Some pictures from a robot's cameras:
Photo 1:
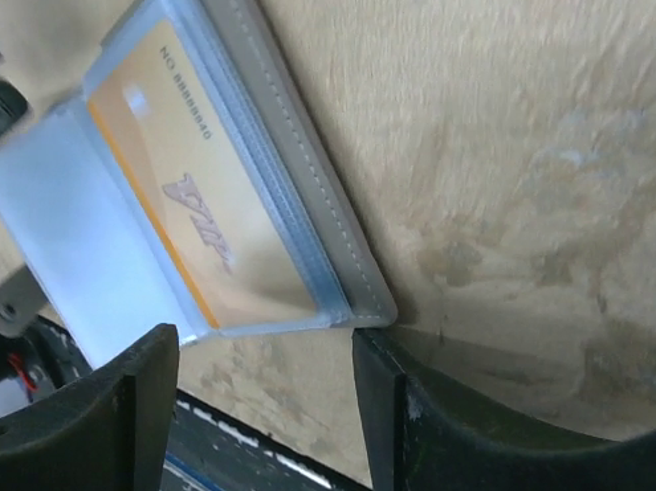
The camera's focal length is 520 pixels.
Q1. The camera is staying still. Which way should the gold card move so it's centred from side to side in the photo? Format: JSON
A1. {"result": "right"}

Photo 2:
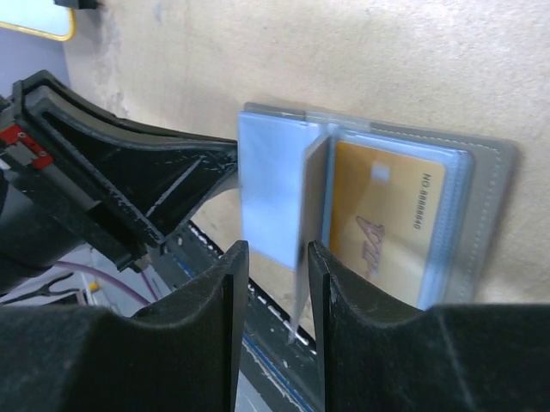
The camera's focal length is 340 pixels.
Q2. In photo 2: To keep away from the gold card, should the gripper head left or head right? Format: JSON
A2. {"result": "left"}

